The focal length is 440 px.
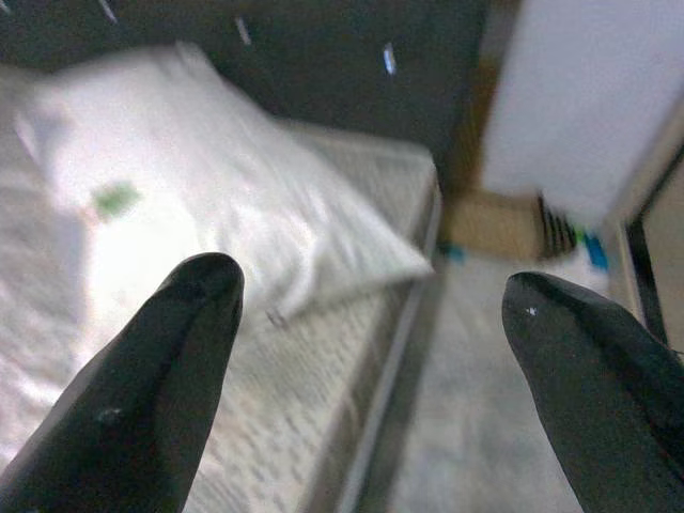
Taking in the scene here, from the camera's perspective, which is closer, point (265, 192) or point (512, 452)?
point (265, 192)

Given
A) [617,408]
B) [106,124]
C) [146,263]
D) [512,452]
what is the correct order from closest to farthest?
1. [617,408]
2. [146,263]
3. [106,124]
4. [512,452]

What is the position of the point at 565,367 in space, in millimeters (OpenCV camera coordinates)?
(39, 20, 79)

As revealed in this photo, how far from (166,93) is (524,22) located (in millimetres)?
836

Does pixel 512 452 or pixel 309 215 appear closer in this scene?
pixel 309 215

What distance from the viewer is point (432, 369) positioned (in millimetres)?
946

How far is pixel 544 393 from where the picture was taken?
0.288 feet

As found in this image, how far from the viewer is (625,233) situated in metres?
1.21

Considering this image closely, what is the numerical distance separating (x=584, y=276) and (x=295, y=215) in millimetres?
1015

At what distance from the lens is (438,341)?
3.247ft

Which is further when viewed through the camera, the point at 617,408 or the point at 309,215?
the point at 309,215

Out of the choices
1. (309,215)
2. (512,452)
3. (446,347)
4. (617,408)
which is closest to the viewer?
(617,408)

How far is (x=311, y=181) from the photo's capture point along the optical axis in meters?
0.49

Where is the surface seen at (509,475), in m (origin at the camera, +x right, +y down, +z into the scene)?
(0.297, 0.406, 0.818)

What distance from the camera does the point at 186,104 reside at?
0.56 meters

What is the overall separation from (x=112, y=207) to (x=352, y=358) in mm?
296

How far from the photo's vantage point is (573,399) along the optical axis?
77 mm

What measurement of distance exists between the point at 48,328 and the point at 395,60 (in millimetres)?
624

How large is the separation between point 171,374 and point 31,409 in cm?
49.1

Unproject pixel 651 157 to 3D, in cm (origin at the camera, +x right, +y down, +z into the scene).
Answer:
(77.3, -25.5, 112.6)

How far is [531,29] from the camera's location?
101.2 cm

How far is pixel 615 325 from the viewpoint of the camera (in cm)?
7.3

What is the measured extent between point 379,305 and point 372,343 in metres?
0.05
